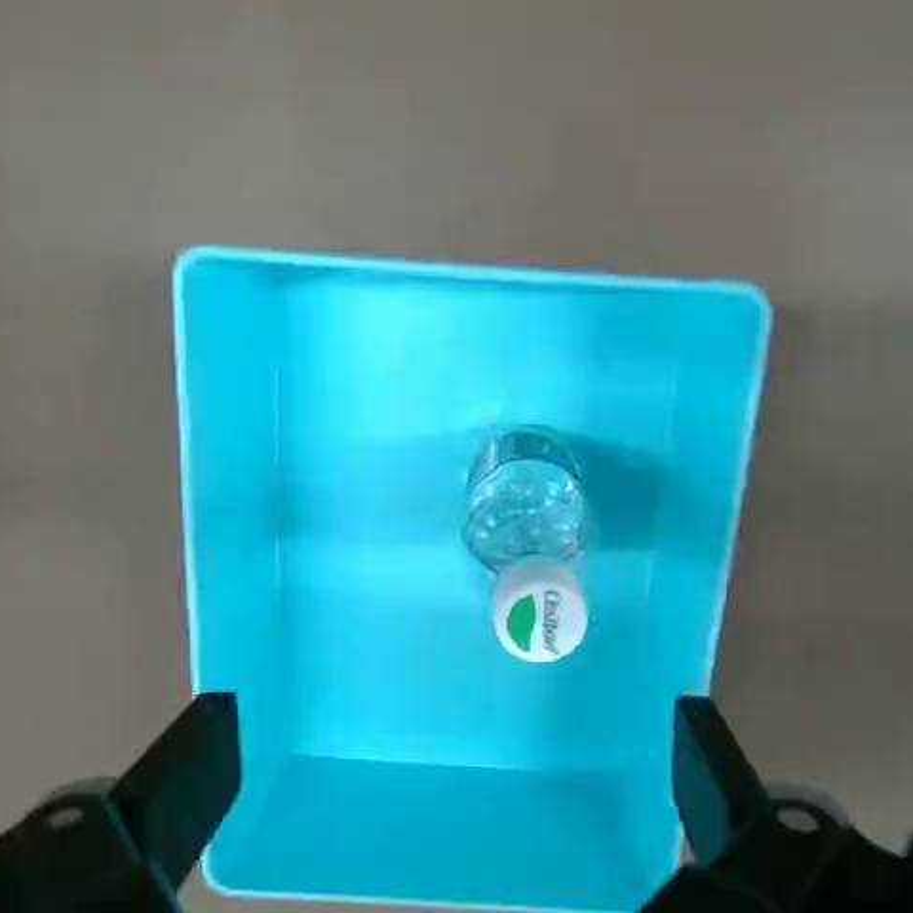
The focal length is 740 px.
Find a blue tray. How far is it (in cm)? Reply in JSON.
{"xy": [427, 769], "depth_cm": 46.6}
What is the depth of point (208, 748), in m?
0.125
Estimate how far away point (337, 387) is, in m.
0.404
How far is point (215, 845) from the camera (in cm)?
37.6
